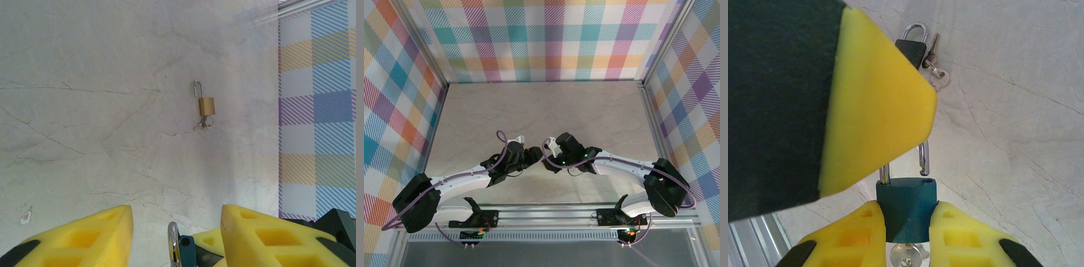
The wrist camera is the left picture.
quick check: the brass padlock at pixel (x=206, y=104) left or right of the tool tip

right

How much does the wrist need to advance for the fingertips to be even with the brass padlock at pixel (x=206, y=104), in m? Just the number.

0.216

how much further does the gripper need to advance to be level with the shackle at pixel (x=202, y=89)
Use m. Just the number.

0.230

